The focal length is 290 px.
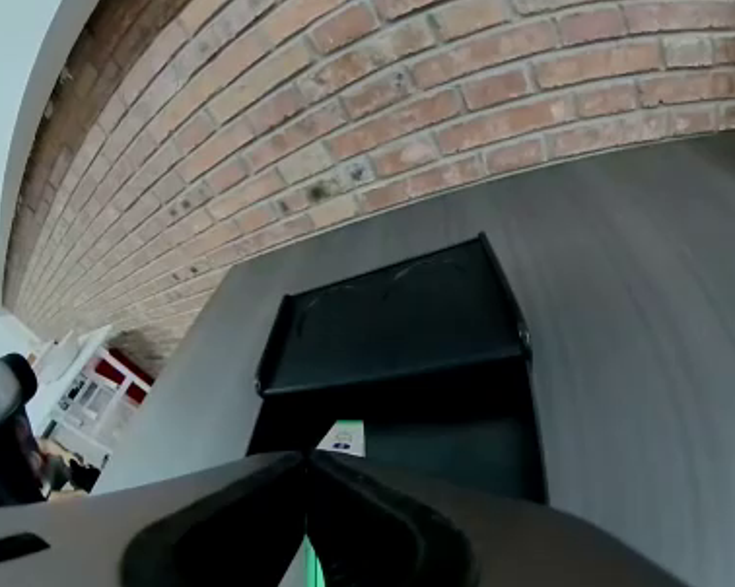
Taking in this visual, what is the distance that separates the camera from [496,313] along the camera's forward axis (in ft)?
0.74

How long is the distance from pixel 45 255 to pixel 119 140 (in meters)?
1.02

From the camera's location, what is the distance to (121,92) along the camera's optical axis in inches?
16.74

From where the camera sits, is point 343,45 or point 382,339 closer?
point 382,339

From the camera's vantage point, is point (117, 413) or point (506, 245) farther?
point (117, 413)

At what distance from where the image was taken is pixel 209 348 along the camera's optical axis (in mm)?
491

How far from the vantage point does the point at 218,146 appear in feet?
1.70

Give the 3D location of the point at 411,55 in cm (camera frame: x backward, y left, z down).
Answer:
(-37.7, -7.7, -35.2)

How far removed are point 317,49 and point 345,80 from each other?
6.5 centimetres

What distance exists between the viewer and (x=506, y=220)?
408 mm

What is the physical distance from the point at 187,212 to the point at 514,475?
79.7 cm

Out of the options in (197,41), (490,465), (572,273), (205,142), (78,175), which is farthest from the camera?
(78,175)

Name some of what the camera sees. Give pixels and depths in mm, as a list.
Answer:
- container (393, 319): 268 mm

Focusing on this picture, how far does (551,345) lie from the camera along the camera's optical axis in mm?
256

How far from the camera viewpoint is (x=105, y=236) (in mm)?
742

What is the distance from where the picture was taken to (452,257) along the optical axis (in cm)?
28.9

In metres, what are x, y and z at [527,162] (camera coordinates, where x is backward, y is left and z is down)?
(-0.457, -0.272, -0.217)

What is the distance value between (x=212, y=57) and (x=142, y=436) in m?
0.68
